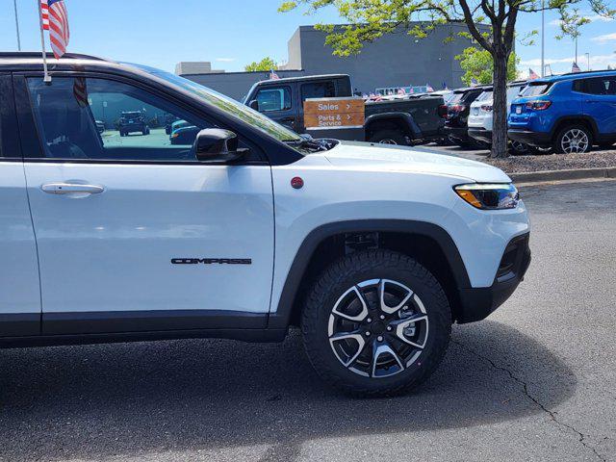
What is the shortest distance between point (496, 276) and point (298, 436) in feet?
4.33

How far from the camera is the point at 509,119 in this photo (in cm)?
1530

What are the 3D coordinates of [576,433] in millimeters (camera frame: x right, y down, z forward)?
(1253, 947, 3189)

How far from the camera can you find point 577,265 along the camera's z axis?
21.1 ft

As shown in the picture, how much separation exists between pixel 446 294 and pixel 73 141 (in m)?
2.14

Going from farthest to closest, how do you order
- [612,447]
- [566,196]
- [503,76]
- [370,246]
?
[503,76] → [566,196] → [370,246] → [612,447]

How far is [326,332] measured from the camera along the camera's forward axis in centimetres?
349

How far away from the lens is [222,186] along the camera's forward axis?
3365mm

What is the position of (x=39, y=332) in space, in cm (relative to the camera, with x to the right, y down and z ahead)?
(-133, 50, 337)

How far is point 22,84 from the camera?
11.2 feet

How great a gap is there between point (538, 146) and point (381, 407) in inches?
506

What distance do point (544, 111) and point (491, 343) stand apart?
10.8 metres

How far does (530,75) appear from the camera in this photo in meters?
27.1

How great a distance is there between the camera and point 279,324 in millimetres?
3477

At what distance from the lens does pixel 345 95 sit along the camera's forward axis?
45.7ft

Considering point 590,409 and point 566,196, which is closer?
point 590,409

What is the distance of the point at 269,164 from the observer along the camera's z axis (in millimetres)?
3441

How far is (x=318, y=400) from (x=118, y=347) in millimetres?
1655

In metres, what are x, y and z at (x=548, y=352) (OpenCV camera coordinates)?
(1.50, 0.76, 4.27)

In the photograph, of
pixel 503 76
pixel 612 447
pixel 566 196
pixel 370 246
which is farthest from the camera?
pixel 503 76

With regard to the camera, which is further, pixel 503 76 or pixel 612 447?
pixel 503 76

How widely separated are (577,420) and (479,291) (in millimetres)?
775

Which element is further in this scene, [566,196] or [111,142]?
[566,196]
